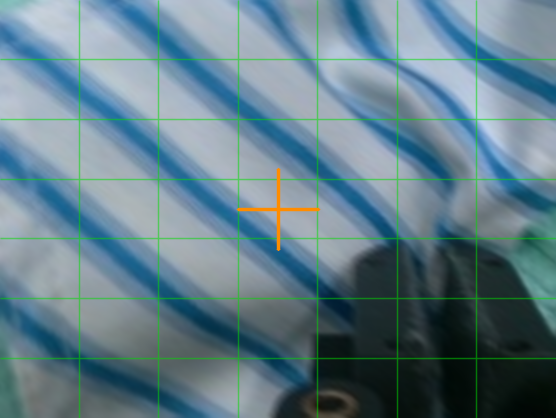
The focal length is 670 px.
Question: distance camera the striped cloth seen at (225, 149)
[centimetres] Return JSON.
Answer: {"value_cm": 8.4}

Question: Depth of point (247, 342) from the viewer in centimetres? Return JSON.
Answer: {"value_cm": 8.6}

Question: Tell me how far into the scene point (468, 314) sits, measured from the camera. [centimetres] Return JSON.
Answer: {"value_cm": 8.0}

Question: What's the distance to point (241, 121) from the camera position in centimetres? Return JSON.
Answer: {"value_cm": 8.5}

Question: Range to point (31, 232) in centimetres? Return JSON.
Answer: {"value_cm": 7.7}

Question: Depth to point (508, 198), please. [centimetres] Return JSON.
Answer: {"value_cm": 9.2}

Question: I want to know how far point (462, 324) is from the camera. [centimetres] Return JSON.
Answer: {"value_cm": 8.2}

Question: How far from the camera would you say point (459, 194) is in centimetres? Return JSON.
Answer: {"value_cm": 9.3}

